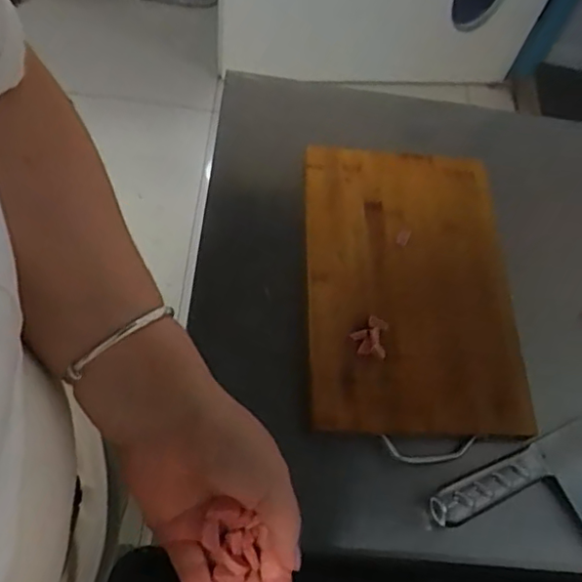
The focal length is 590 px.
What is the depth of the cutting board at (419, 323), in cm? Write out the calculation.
Edge pixels: (415, 155), (415, 464)
Physical size ≈ 28.4 cm
Apparent size = 464 - 155 = 309 px
Distance = focal length × physical size / apparent size = 590 × 28.4 / 309 = 54.2 cm
